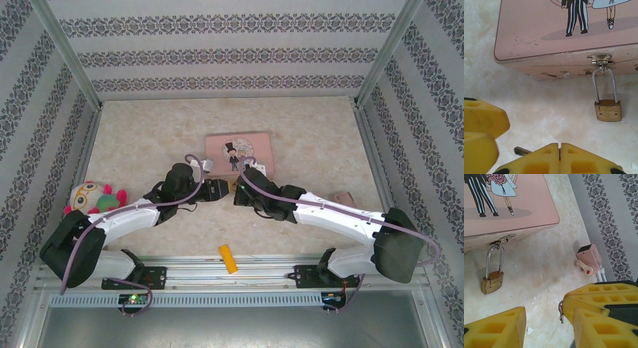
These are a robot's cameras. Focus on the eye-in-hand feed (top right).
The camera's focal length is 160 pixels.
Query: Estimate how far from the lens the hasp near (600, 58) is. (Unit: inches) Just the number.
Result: 5.7
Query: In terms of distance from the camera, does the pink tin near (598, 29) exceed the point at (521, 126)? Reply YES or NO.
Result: NO
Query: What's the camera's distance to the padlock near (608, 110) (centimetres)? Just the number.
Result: 18.2
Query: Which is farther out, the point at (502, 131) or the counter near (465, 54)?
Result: counter near (465, 54)
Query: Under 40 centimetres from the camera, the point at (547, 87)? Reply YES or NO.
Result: YES
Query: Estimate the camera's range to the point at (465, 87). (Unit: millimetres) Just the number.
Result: 338
